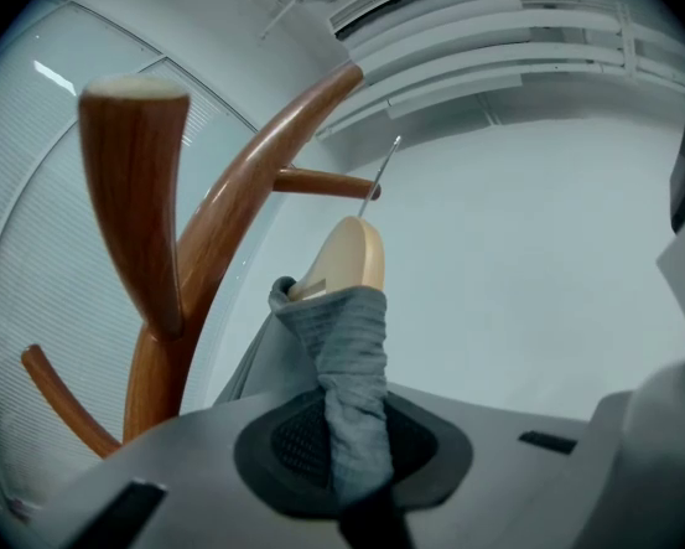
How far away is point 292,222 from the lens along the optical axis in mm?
1279

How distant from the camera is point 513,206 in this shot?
0.501 m

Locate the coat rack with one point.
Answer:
[203,242]

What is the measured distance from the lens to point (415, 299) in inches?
23.89

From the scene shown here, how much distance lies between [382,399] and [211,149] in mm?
1358

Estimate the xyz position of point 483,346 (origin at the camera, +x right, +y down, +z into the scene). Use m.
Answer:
(0.381, 0.188, 0.407)

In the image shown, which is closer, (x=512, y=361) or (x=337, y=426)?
(x=337, y=426)

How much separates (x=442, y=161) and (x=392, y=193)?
310 millimetres

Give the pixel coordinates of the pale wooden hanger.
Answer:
(349, 258)

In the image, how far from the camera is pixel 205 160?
852mm

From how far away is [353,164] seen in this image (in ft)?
4.559

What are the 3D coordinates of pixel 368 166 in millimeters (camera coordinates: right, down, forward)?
(180, -770, 1236)

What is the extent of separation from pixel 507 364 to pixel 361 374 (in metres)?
0.520

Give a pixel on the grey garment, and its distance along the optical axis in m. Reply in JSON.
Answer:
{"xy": [349, 358], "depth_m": 0.081}

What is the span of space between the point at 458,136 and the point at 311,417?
1.278 metres

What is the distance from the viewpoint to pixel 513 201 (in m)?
0.507

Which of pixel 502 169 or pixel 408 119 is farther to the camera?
pixel 408 119

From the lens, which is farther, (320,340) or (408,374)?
(408,374)

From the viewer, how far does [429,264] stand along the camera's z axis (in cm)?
63.2

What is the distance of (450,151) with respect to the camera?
0.799 m
